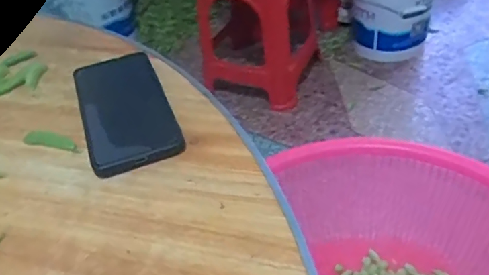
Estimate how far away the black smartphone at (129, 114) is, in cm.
44.3
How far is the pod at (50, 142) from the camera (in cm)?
43.4
